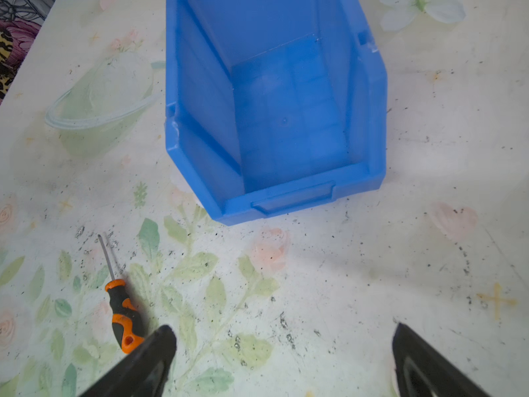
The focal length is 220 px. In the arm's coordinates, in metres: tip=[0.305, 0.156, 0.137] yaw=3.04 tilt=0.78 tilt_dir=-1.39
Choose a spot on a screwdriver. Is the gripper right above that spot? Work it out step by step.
Screwdriver: at (128, 330)
Going straight down, the gripper lands at: (317, 302)
Offset right in the picture ≈ -0.198 m
Offset up in the picture ≈ -0.026 m
Picture right, in the arm's axes = (cos(yaw), sin(yaw)) = (cos(3.04), sin(3.04)) = (-0.995, 0.101)
Picture up, in the arm's axes = (-sin(yaw), cos(yaw)) = (-0.101, -0.995)
Move = offset right · picture right + offset up · picture up = -0.198 · (-0.995, 0.101) + (-0.026) · (-0.101, -0.995) = (0.200, 0.006) m
Goal = tip + move = (0.305, 0.156) + (0.200, 0.006) = (0.505, 0.162) m
Distance to move = √(0.200² + 0.006²) = 0.200 m
Lined up (within 0.02 m)? 0.200 ≥ 0.02, so no
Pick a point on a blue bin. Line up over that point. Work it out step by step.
Blue bin: at (276, 90)
Going straight down, the gripper lands at: (317, 302)
Offset right in the picture ≈ -0.040 m
Offset up in the picture ≈ 0.238 m
Picture right, in the arm's axes = (cos(yaw), sin(yaw)) = (cos(3.04), sin(3.04)) = (-0.995, 0.101)
Picture up, in the arm's axes = (-sin(yaw), cos(yaw)) = (-0.101, -0.995)
Move = offset right · picture right + offset up · picture up = -0.040 · (-0.995, 0.101) + 0.238 · (-0.101, -0.995) = (0.016, -0.241) m
Goal = tip + move = (0.305, 0.156) + (0.016, -0.241) = (0.321, -0.085) m
Distance to move = √(0.016² + (-0.241)²) = 0.242 m
Lined up to begin with (within 0.02 m)? 0.242 ≥ 0.02, so no
